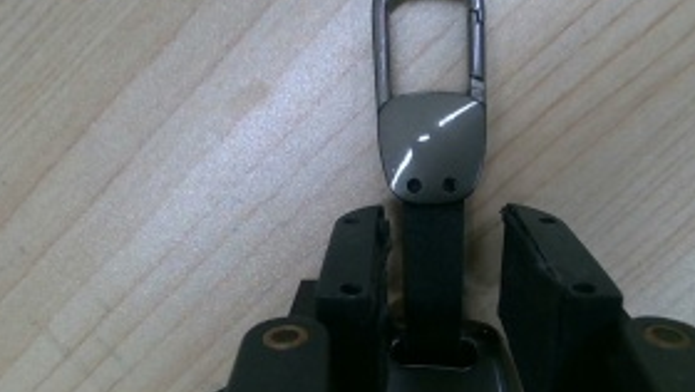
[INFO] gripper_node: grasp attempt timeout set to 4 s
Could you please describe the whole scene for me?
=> A shiny grey metal clip attached to a dark strap rests on a pale surface with a diagonal wood grain. Two black gripper fingers reach in from the bottom of the view, one on either side of the strap.
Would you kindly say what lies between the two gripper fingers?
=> A dark strap lies between the two gripper fingers.
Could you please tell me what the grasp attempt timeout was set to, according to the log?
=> The grasp attempt timeout was set to 4 s.
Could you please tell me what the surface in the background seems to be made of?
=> Wood, or a wood-look material.
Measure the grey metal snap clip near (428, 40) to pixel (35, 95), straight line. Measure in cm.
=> They're about 8.4 centimetres apart.
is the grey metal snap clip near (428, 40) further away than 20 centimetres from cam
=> No.
